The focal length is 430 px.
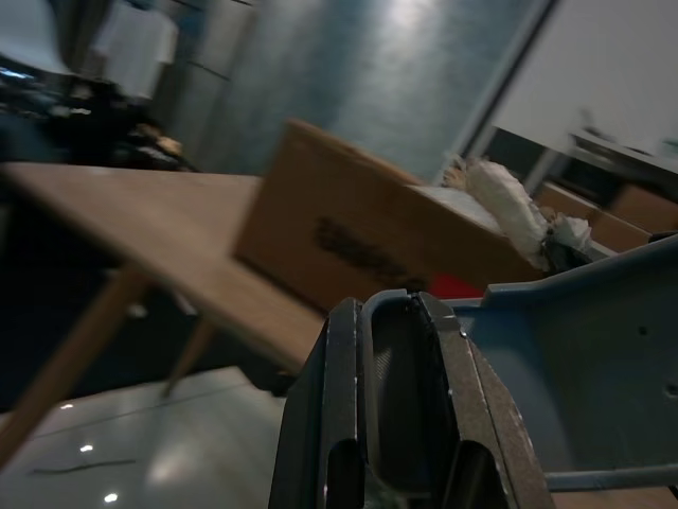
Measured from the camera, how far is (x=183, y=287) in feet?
1.603

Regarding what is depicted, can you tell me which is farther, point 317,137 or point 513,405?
point 317,137

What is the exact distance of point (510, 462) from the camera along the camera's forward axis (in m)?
0.061

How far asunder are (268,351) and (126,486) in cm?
66.9

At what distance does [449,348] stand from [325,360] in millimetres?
22

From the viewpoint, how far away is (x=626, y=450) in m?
0.101

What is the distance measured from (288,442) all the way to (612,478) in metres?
0.074

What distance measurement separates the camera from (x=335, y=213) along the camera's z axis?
0.533 metres

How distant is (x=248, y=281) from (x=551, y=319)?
47.2cm

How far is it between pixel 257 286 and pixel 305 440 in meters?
0.502

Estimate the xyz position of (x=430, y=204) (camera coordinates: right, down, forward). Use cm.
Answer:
(10.1, -5.6, 49.6)

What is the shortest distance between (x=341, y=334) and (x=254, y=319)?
1.390 feet

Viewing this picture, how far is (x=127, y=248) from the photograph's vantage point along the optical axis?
20.04 inches

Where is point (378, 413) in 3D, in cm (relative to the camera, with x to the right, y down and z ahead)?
(0.7, 3.3, 8.9)

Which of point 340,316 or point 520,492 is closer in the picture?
point 520,492

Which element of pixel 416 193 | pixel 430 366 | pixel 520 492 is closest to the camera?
pixel 520 492

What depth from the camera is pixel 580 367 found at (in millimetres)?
116

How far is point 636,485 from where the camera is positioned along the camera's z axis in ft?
0.303

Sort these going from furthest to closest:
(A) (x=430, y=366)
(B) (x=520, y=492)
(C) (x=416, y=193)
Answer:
1. (C) (x=416, y=193)
2. (A) (x=430, y=366)
3. (B) (x=520, y=492)

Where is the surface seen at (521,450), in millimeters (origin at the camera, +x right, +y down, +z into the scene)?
(26, 29, 63)

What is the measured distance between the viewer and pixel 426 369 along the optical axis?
8.6 cm

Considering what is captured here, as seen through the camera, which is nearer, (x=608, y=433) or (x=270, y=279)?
(x=608, y=433)

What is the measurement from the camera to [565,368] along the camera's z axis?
0.119 m
